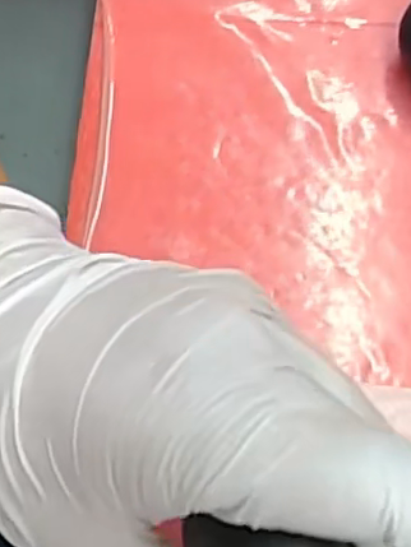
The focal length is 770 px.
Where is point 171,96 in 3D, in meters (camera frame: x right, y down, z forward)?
(-0.014, -0.073, 0.313)

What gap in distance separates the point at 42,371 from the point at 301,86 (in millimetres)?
196

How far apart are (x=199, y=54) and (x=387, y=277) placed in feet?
0.399

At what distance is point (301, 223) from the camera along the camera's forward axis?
11.47 inches

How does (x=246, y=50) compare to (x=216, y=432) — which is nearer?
(x=216, y=432)

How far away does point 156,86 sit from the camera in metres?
0.316

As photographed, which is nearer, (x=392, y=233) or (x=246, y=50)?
(x=392, y=233)

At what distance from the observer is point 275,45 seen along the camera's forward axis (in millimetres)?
321

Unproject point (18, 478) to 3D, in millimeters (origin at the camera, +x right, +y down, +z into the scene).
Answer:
(-39, 43, 164)

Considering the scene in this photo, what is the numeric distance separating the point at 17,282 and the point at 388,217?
16.1 centimetres

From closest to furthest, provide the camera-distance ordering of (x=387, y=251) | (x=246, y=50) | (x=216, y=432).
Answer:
(x=216, y=432) → (x=387, y=251) → (x=246, y=50)

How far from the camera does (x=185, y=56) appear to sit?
31.9 cm

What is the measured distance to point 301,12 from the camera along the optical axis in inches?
12.84

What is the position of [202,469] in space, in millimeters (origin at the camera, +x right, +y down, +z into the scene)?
(-1, 35, 140)

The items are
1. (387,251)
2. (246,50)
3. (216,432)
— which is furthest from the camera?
(246,50)

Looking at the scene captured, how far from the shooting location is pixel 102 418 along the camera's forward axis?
0.485 ft

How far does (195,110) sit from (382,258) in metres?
0.095

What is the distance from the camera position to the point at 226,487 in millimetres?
139

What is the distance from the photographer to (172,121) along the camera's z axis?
310 mm

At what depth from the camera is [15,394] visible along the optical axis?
162 millimetres

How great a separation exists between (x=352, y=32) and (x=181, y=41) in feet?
0.237

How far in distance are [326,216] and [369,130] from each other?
4.2 cm
